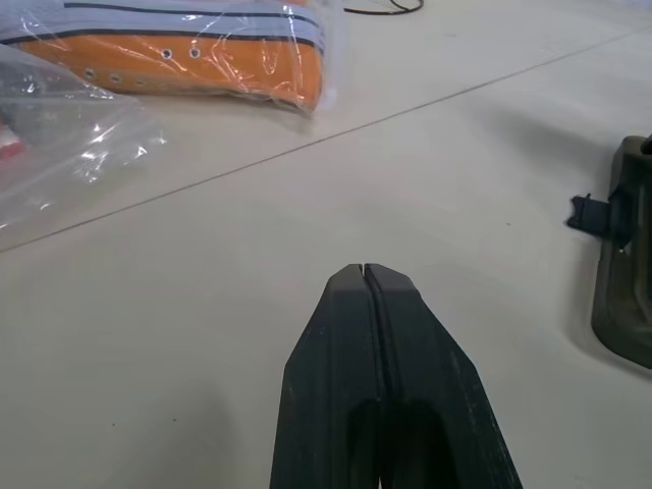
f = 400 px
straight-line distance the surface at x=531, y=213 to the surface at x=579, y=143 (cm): 11
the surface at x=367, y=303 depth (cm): 7
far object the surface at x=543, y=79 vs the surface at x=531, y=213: surface at x=543, y=79
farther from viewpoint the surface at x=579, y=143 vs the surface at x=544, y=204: surface at x=579, y=143
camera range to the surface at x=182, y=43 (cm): 27
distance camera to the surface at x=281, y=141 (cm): 29
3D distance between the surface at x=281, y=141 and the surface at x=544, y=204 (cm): 18
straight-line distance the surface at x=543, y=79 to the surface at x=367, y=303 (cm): 41
